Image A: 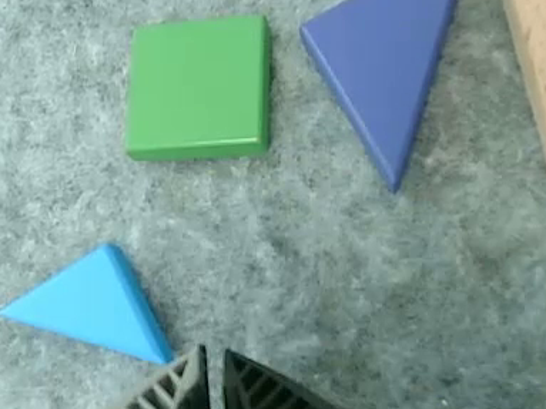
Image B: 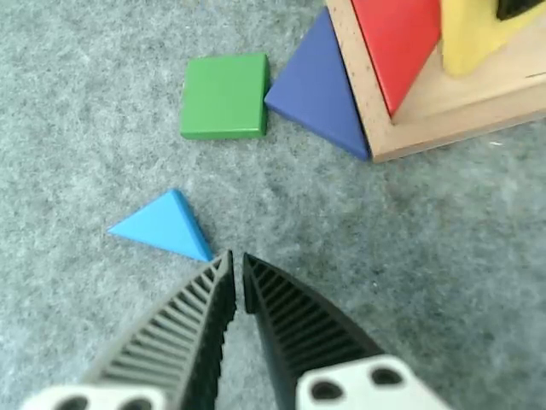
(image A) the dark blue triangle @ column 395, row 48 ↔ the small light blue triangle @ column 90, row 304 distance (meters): 0.10
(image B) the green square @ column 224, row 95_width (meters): 0.04
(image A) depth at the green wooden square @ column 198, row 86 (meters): 0.16
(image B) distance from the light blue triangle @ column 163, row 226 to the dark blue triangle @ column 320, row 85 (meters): 0.09
